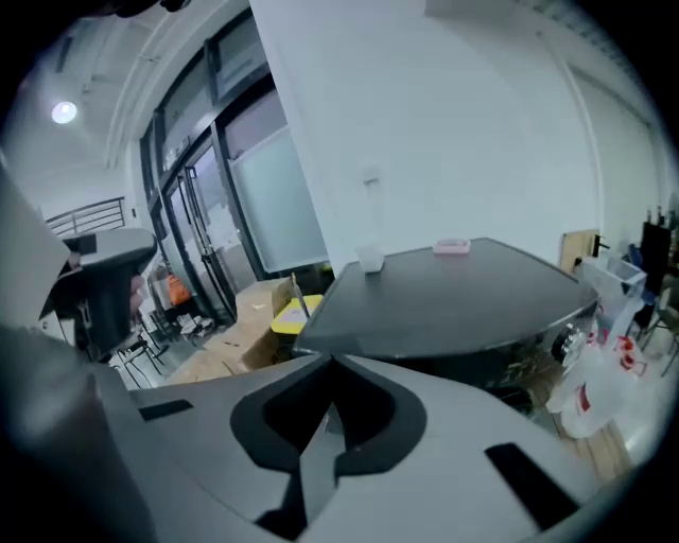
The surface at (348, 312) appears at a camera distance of 32.5 cm.
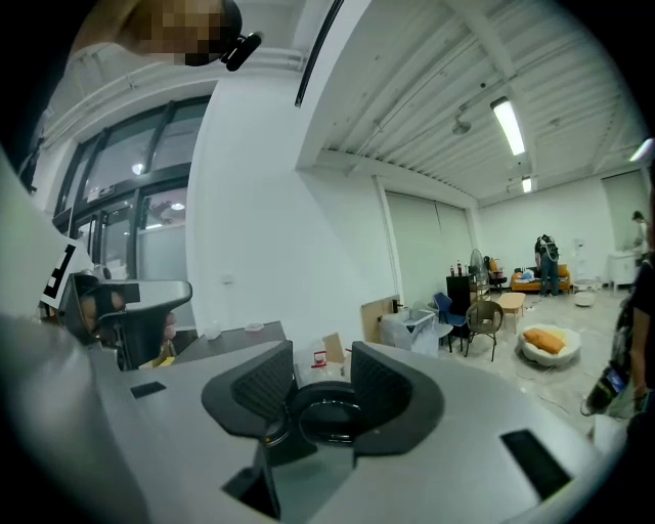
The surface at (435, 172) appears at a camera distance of 212.9 cm.
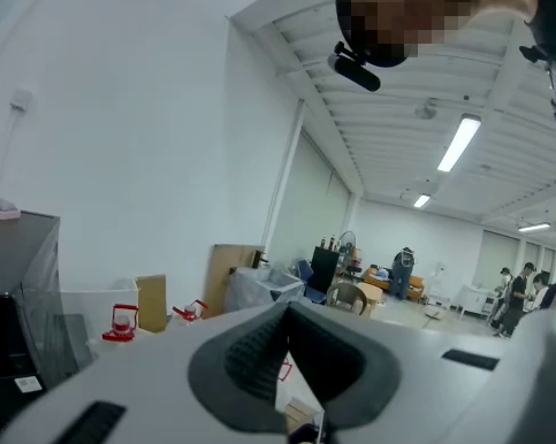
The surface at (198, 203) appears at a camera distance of 108.7 cm.
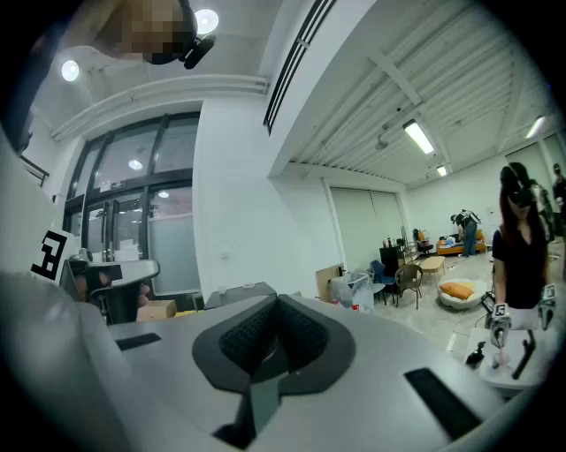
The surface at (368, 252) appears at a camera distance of 275.0 cm.
